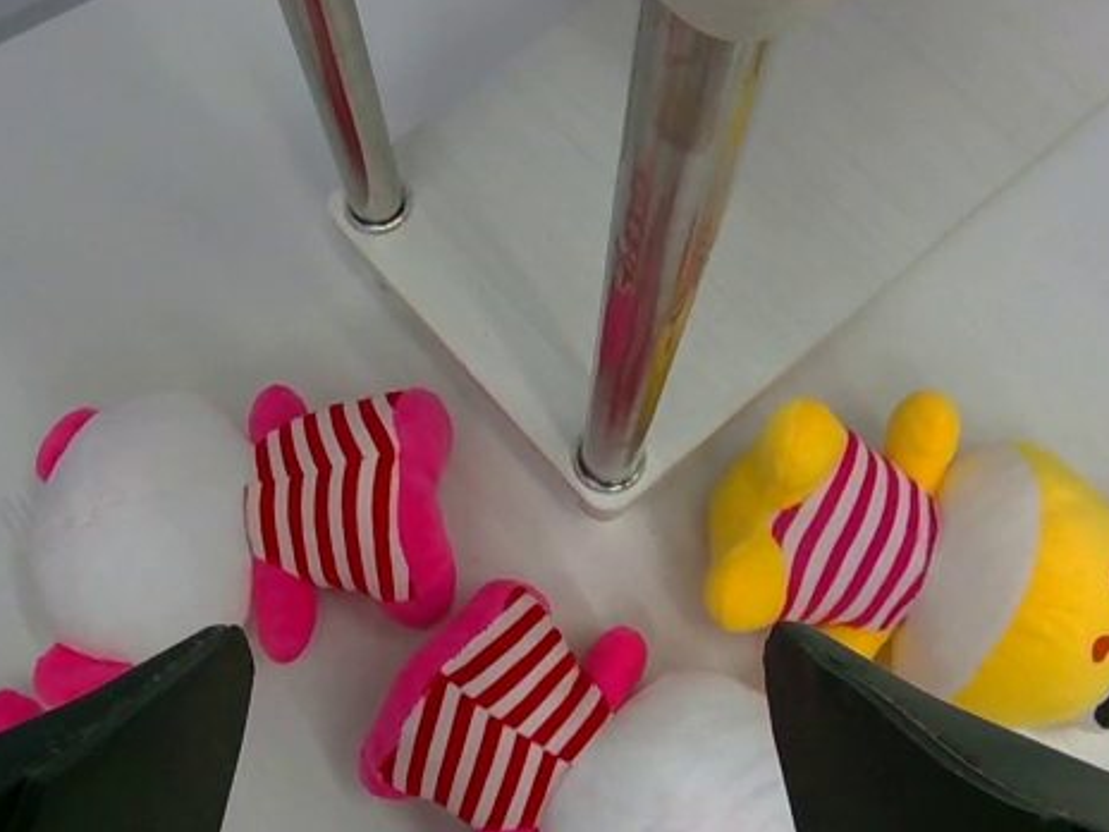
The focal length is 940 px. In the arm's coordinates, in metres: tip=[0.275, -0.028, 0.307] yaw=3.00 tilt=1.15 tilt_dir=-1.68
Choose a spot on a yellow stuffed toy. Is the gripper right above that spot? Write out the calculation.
Yellow stuffed toy: at (1002, 574)
Where the gripper would land: (547, 734)
Offset right in the image: about 0.178 m
Offset up in the image: about 0.060 m
Image right, in the arm's axes = (cos(yaw), sin(yaw)) = (cos(3.00), sin(3.00)) = (-0.990, 0.141)
Image up, in the arm's axes = (-sin(yaw), cos(yaw)) = (-0.141, -0.990)
Move = offset right * image right + offset up * image up = 0.178 * (-0.990, 0.141) + 0.060 * (-0.141, -0.990) = (-0.185, -0.034) m
New position = tip + move = (0.275, -0.028) + (-0.185, -0.034) = (0.090, -0.062) m
Distance to move = sqrt((-0.185)^2 + (-0.034)^2) = 0.188 m
Lined up (within 0.02 m)? 0.188 >= 0.02, so no
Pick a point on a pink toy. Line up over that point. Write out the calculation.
Pink toy: at (653, 821)
Where the gripper would land: (547, 734)
Offset right in the image: about 0.039 m
Offset up in the image: about -0.032 m
Image right, in the arm's axes = (cos(yaw), sin(yaw)) = (cos(3.00), sin(3.00)) = (-0.990, 0.141)
Image up, in the arm's axes = (-sin(yaw), cos(yaw)) = (-0.141, -0.990)
Move = offset right * image right + offset up * image up = 0.039 * (-0.990, 0.141) + (-0.032) * (-0.141, -0.990) = (-0.034, 0.037) m
New position = tip + move = (0.275, -0.028) + (-0.034, 0.037) = (0.241, 0.009) m
Distance to move = sqrt((-0.034)^2 + 0.037^2) = 0.050 m
Lined up before the move (within 0.02 m)? 0.050 >= 0.02, so no
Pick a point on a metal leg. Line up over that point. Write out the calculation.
Metal leg: at (311, 15)
Where the gripper would land: (547, 734)
Offset right in the image: about -0.070 m
Offset up in the image: about 0.221 m
Image right, in the arm's axes = (cos(yaw), sin(yaw)) = (cos(3.00), sin(3.00)) = (-0.990, 0.141)
Image up, in the arm's axes = (-sin(yaw), cos(yaw)) = (-0.141, -0.990)
Move = offset right * image right + offset up * image up = -0.070 * (-0.990, 0.141) + 0.221 * (-0.141, -0.990) = (0.038, -0.229) m
New position = tip + move = (0.275, -0.028) + (0.038, -0.229) = (0.313, -0.257) m
Distance to move = sqrt(0.038^2 + (-0.229)^2) = 0.232 m
Lined up before the move (within 0.02 m)? 0.232 >= 0.02, so no
